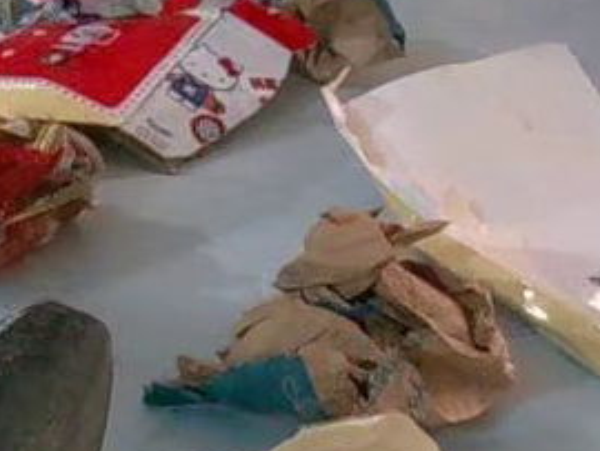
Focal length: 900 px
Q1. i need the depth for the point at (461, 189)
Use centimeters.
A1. 29.9

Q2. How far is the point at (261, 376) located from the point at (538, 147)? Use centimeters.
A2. 17.2

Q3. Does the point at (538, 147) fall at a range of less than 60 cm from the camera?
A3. yes

